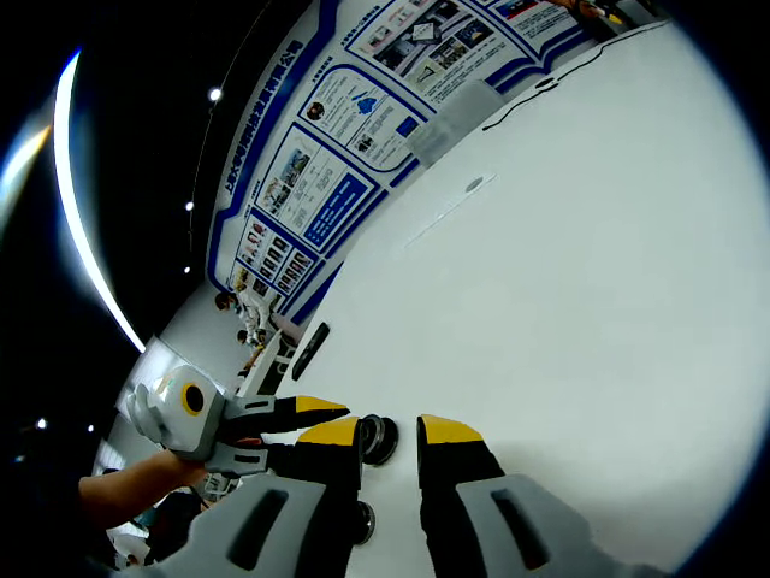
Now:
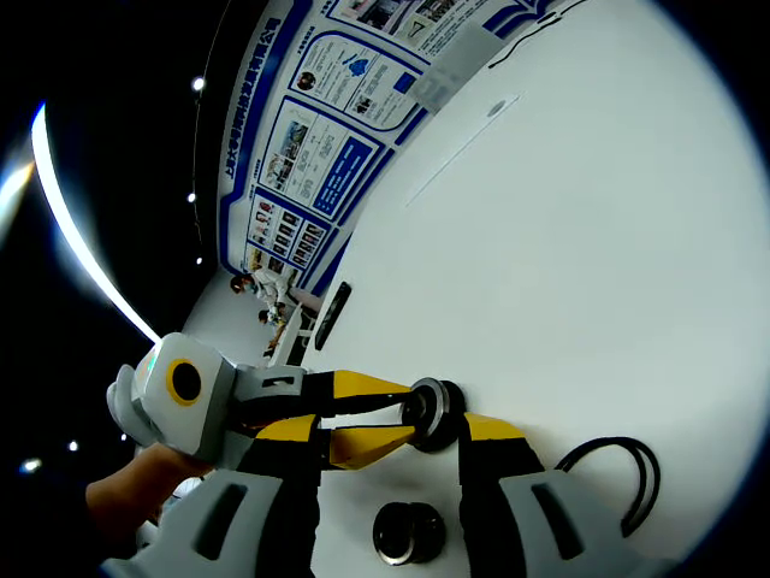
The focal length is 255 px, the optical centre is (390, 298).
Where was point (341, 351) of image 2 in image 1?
[315, 382]
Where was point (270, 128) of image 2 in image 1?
[274, 151]
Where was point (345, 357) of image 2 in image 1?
[318, 387]
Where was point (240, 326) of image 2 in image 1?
[217, 342]
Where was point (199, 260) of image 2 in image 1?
[186, 269]
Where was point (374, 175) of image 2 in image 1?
[366, 213]
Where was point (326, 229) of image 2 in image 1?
[313, 260]
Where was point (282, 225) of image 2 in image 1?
[271, 249]
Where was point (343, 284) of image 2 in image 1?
[323, 325]
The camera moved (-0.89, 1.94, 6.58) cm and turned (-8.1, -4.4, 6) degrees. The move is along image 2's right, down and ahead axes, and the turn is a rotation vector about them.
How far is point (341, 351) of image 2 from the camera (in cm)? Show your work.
In image 1: (315, 382)
Lens distortion: small
With the camera's turn undone = (315, 382) rotated by (8.1, 4.4, -6) degrees = (345, 348)
Shift in x = 345 - 341 = 4 px, too small to triangulate
Depth ≈ 39.3 cm
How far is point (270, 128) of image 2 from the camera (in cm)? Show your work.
In image 1: (274, 151)
Lens distortion: too large to triangulate
Depth ≈ 185.7 cm
